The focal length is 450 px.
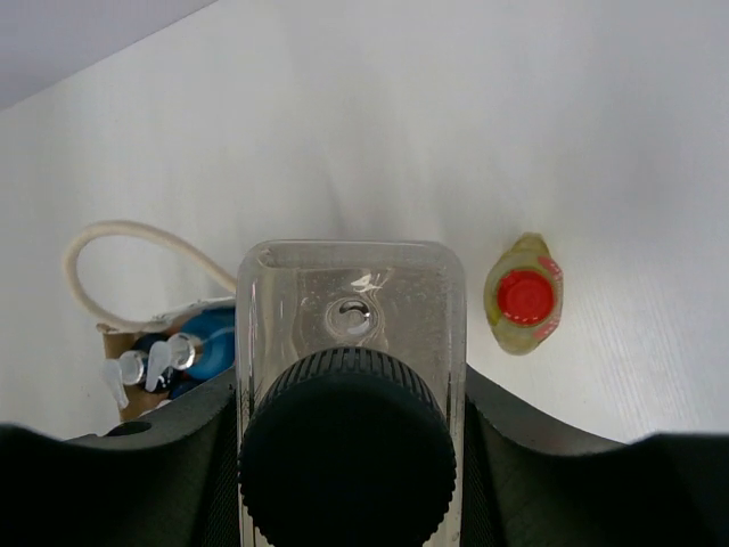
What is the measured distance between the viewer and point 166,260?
55.8cm

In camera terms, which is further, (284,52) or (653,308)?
(284,52)

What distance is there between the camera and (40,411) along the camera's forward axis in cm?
62.3

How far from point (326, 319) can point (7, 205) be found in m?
0.789

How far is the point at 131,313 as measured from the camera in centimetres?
57.4

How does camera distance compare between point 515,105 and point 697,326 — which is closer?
point 697,326

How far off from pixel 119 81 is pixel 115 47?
46 mm

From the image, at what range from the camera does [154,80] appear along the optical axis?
1.876 feet

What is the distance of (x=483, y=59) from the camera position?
44.0cm

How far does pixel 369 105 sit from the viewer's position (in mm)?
477

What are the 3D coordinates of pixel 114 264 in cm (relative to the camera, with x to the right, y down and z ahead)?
(-33.0, -1.6, 58.5)

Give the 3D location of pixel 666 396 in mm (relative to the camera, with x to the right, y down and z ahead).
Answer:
(263, 103, 384)

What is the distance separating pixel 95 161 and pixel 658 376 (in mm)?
704

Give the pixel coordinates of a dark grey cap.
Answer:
[349,376]

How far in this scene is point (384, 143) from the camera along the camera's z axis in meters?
0.471

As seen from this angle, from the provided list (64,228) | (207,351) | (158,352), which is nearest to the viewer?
(158,352)

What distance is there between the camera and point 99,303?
59.1cm

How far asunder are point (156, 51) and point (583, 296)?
587mm
